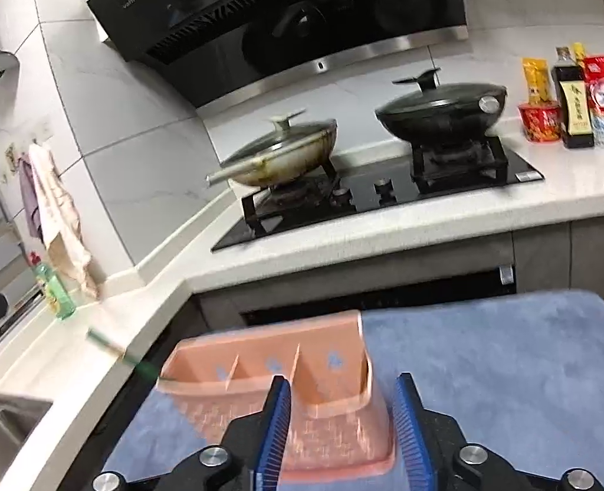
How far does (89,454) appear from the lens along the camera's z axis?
0.45 m

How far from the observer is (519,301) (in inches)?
16.80

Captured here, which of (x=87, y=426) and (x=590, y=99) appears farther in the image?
(x=590, y=99)

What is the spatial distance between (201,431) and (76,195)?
729 millimetres

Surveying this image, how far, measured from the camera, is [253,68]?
1.03m

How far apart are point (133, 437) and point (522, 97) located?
4.249 ft

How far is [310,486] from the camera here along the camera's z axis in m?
0.30

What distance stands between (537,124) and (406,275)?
60.9 centimetres

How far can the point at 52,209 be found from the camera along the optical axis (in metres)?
0.77

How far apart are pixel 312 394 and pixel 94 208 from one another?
0.73 meters

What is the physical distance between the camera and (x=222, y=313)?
823 mm

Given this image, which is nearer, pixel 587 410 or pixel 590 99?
pixel 587 410

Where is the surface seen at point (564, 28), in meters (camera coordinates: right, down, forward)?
(0.779, -0.734, 0.778)

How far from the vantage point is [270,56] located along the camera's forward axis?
992 mm

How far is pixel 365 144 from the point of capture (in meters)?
1.15

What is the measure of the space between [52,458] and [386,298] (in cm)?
66.6

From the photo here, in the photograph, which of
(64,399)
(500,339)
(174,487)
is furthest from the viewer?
(64,399)

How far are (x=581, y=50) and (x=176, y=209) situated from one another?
1.23m

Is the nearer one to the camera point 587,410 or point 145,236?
point 587,410

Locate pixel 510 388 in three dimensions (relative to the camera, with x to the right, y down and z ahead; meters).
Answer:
(0.215, 0.143, 0.313)

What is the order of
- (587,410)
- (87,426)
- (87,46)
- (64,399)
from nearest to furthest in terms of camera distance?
(587,410) < (87,426) < (64,399) < (87,46)

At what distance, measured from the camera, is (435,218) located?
1.987 feet

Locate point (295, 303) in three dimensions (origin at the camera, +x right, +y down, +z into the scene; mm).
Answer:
(-15, 119, 755)
